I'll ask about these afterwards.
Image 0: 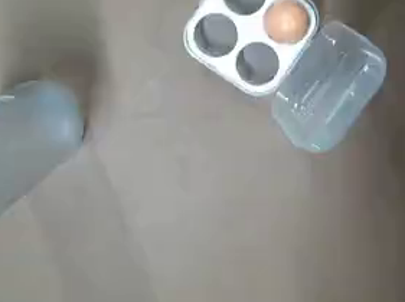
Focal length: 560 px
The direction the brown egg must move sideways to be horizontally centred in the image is left.
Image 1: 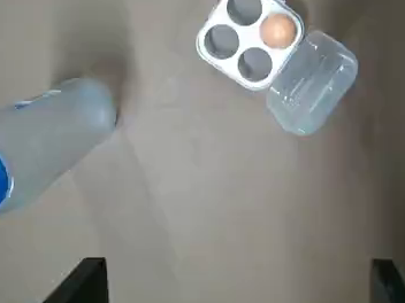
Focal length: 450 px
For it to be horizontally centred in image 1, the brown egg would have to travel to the left.
